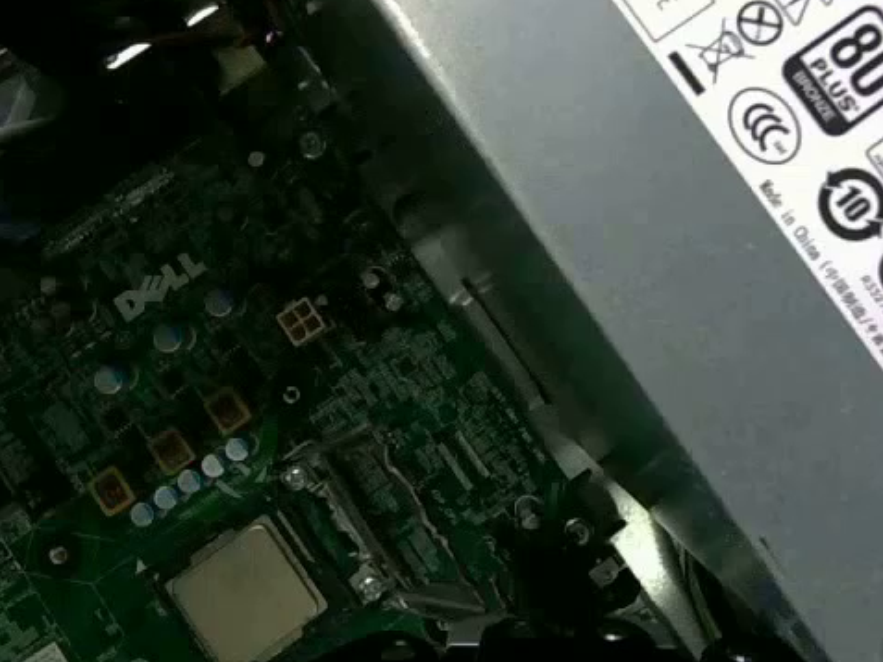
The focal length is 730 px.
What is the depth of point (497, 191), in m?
0.072
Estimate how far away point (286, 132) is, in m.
0.209
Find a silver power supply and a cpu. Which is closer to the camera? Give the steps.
Silver power supply: at (726, 180), depth ≈ 6.9 cm
Cpu: at (245, 594), depth ≈ 19.3 cm
Depths: 6.9 < 19.3
Closer: silver power supply
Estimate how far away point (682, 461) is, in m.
0.073
